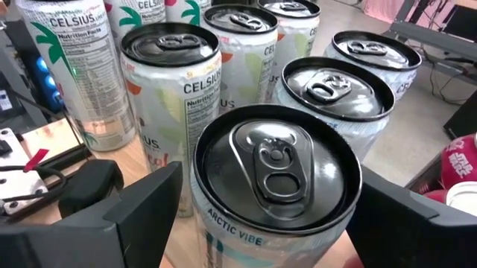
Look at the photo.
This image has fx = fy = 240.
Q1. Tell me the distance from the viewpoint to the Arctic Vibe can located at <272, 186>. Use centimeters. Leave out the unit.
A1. 7.6

